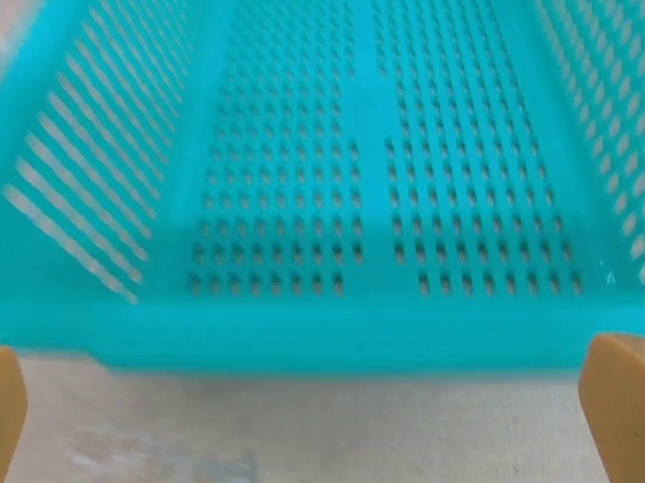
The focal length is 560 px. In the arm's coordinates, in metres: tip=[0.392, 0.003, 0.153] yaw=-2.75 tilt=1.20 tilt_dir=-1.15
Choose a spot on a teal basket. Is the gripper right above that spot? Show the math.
Teal basket: at (370, 95)
Spot straight below the gripper: below the image
Offset right in the image ≈ 0.032 m
Offset up in the image ≈ 0.198 m
Image right, in the arm's axes = (cos(yaw), sin(yaw)) = (cos(-2.75), sin(-2.75)) = (-0.924, -0.382)
Image up, in the arm's axes = (-sin(yaw), cos(yaw)) = (0.382, -0.924)
Move = offset right × image right + offset up × image up = 0.032 × (-0.924, -0.382) + 0.198 × (0.382, -0.924) = (0.046, -0.195) m
Target = tip + move = (0.392, 0.003) + (0.046, -0.195) = (0.438, -0.192) m
Length of the move = √(0.046² + (-0.195)²) = 0.200 m
Lined up (within 0.02 m)? 0.200 ≥ 0.02, so no
